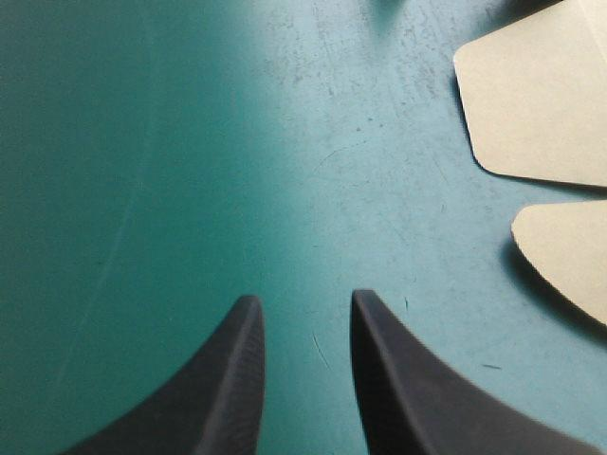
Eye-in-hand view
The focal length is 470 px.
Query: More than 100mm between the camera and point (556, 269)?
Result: yes
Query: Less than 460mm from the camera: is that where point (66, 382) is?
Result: yes
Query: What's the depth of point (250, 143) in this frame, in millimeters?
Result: 353mm
